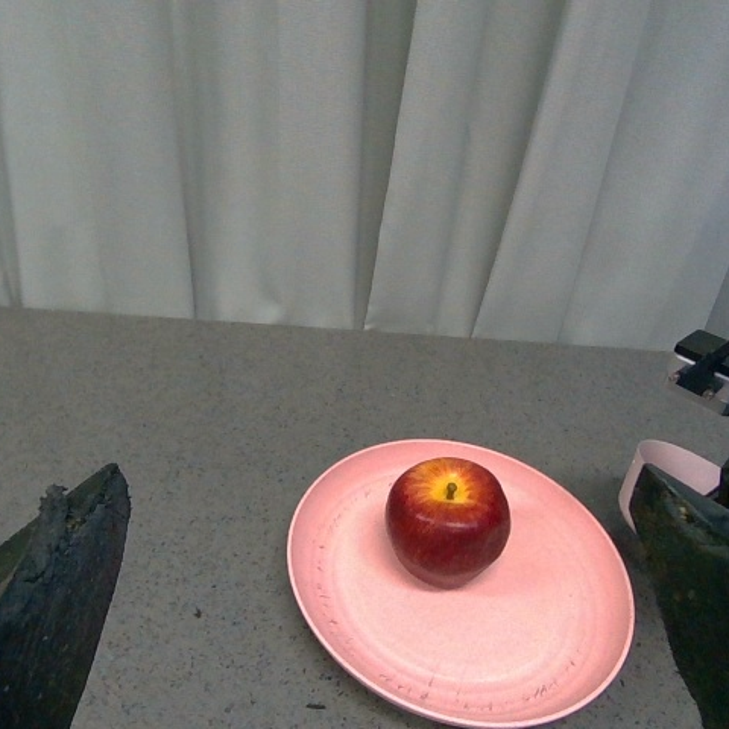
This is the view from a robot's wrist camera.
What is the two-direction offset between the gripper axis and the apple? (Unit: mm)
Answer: right by 70, down by 196
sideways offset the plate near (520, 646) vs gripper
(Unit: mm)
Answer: right by 116
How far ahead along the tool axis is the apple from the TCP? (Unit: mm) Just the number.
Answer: 199
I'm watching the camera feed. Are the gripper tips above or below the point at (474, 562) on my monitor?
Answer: above
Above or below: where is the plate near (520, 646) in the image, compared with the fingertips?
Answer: below
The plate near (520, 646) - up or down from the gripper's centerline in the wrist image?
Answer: down
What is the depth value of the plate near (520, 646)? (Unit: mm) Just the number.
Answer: 374
